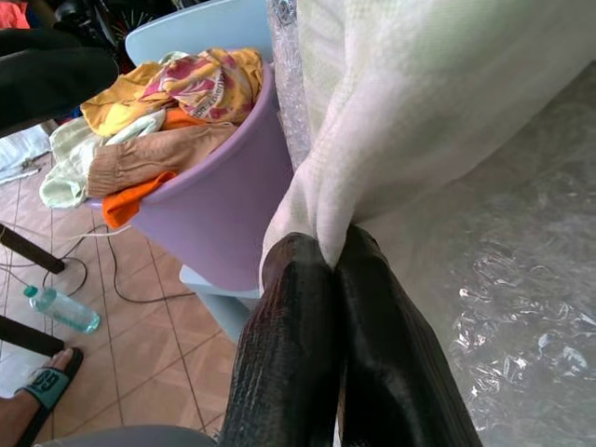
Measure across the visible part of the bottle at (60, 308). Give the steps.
True size ≈ 7.3 cm
Endpoints: (55, 319), (67, 295)
Size in the image = √((67 − 55)² + (319 − 295)²) = 27 px
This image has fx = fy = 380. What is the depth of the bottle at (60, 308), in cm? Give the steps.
Distance = focal length × true size / size in the image = 380 × 7.3 / 27 = 102.7 cm
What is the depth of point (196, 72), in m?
0.485
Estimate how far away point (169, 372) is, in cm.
97.1
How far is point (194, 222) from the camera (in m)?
0.488
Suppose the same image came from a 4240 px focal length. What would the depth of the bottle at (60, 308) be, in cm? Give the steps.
Distance = focal length × true size / size in the image = 4240 × 7.3 / 27 = 1146.4 cm
